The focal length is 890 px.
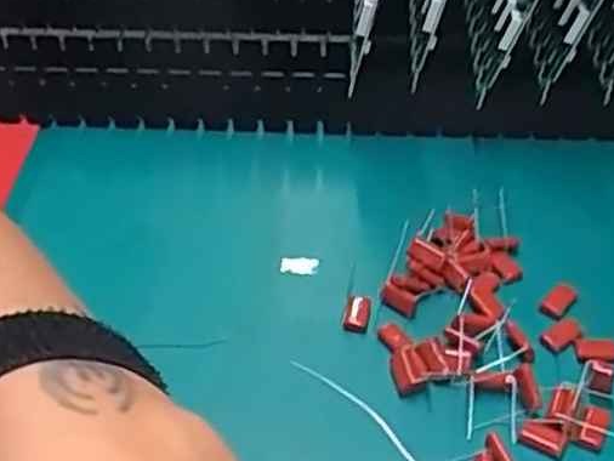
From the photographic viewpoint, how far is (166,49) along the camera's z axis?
1.520 ft

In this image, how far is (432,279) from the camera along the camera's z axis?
360mm

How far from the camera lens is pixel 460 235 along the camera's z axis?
0.38 meters

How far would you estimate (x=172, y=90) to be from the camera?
1.438 ft

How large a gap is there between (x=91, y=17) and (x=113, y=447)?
0.36 metres

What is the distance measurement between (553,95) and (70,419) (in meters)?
0.30

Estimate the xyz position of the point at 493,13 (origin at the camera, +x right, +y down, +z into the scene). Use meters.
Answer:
(0.091, -0.106, 0.432)

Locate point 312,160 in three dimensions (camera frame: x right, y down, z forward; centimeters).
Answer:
(0.3, -3.5, 44.1)

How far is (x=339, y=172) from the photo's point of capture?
0.43 metres

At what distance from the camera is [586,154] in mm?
436

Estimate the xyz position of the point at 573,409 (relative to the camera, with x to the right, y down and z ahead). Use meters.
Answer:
(0.093, 0.062, 0.306)

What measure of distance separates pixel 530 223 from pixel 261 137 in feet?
0.47

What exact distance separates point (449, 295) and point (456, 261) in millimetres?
15

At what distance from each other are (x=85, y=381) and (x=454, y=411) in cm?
15.1

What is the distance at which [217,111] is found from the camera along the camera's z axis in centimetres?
44.7

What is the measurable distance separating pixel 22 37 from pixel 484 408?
12.15 inches

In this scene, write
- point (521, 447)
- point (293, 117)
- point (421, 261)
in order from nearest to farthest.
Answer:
point (521, 447)
point (421, 261)
point (293, 117)

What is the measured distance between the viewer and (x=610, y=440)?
0.30m

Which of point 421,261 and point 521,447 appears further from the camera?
point 421,261

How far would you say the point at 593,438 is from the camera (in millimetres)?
304

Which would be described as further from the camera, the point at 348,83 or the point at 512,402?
the point at 348,83

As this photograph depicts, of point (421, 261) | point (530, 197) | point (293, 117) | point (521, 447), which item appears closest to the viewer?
point (521, 447)

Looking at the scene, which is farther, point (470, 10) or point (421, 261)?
point (470, 10)
